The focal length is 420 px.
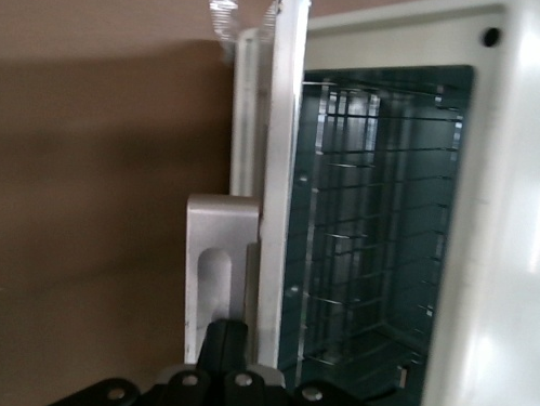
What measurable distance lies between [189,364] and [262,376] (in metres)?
0.02

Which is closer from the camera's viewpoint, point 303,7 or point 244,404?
point 244,404

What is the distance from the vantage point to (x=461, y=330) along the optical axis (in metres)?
0.18

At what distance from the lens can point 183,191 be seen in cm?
31.3

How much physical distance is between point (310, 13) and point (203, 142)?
15.4cm

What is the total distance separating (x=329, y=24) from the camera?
8.79 inches

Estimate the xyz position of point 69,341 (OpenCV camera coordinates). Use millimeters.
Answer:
(-136, 94, 278)

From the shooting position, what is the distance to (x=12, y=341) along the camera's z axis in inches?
10.02

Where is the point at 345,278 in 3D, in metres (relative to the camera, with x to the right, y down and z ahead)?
(0.072, 0.072, 0.403)

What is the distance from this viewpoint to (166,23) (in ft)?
0.92

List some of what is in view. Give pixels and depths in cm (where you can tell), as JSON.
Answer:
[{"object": "wire rack", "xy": [373, 240]}, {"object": "silver handle", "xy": [220, 250], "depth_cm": 15.0}]

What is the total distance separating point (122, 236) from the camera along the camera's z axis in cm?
28.8

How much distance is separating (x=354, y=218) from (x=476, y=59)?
23.5 cm

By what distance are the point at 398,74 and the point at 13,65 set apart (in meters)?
0.21

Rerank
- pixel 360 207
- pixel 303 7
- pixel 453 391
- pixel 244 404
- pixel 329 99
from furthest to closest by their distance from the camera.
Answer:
pixel 360 207, pixel 329 99, pixel 453 391, pixel 303 7, pixel 244 404

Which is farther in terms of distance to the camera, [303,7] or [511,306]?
[511,306]

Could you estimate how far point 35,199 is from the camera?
24.7 cm

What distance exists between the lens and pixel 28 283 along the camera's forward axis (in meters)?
0.25
